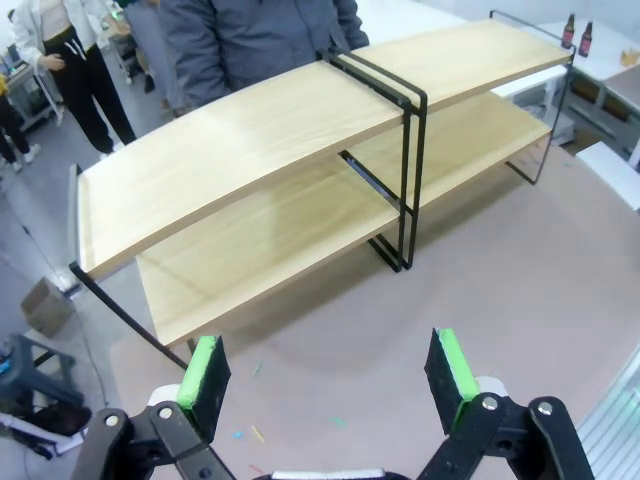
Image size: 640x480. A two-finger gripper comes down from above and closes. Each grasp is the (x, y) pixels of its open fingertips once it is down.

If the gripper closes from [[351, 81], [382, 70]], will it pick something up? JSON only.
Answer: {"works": true}

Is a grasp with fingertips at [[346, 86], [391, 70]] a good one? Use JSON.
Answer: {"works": true}

